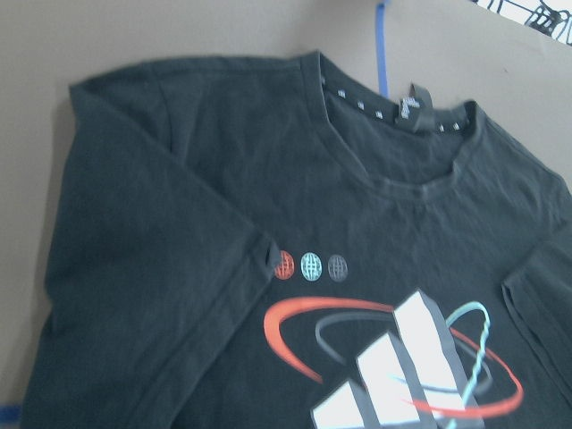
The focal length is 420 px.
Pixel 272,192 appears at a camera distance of 306 mm.
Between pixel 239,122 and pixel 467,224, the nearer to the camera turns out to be pixel 239,122.
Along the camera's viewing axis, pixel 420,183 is 378 mm out.
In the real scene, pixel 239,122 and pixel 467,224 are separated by 236 mm, point to point.
